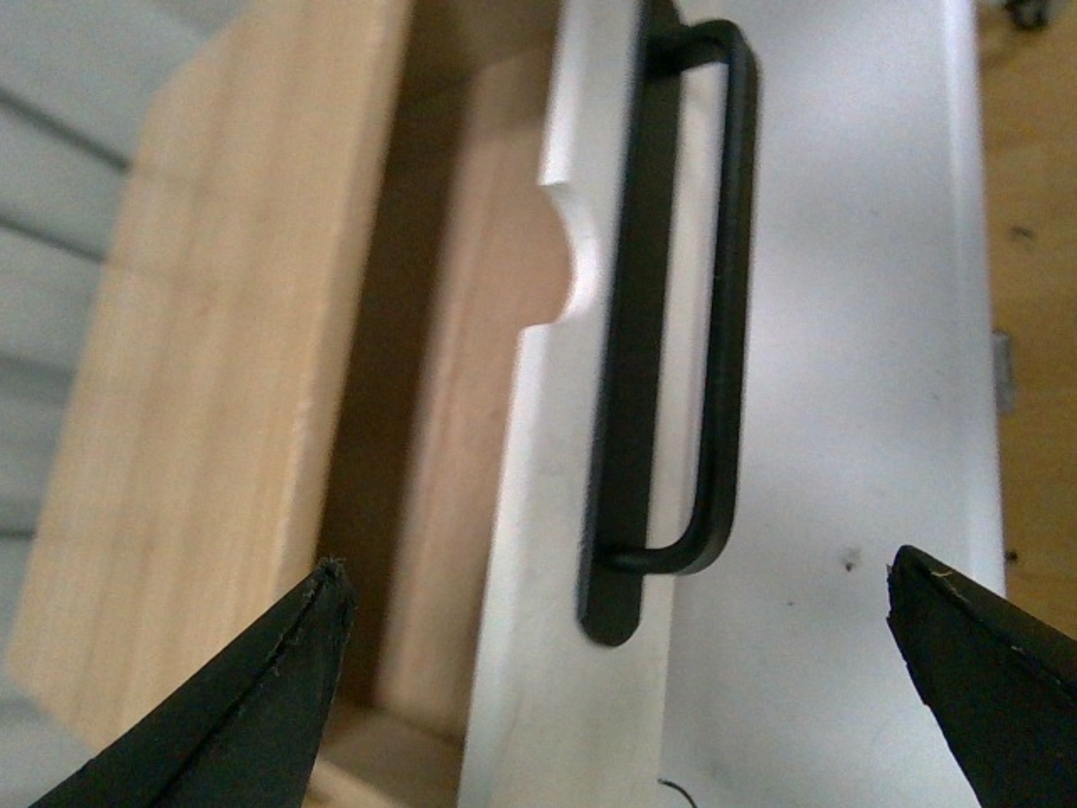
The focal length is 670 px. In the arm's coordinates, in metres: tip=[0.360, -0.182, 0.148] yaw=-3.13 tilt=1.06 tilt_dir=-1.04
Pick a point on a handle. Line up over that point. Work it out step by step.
Handle: at (724, 287)
Going straight down, the gripper lands at: (664, 567)
Error right in the image ≈ -0.005 m (measured parallel to the ground, though from here the point appears right of the landing spot)
Error up in the image ≈ 0.078 m
Image right, in the arm's axes = (cos(yaw), sin(yaw)) = (cos(-3.13), sin(-3.13)) = (-1.000, -0.012)
Image up, in the arm's axes = (-sin(yaw), cos(yaw)) = (0.012, -1.000)
Move = error right * image right + error up * image up = -0.005 * (-1.000, -0.012) + 0.078 * (0.012, -1.000) = (0.006, -0.078) m
Target = tip + move = (0.360, -0.182) + (0.006, -0.078) = (0.366, -0.260) m
Distance to move = sqrt(0.006^2 + (-0.078)^2) = 0.078 m
Lined up before moving (within 0.02 m)? 0.078 >= 0.02, so no
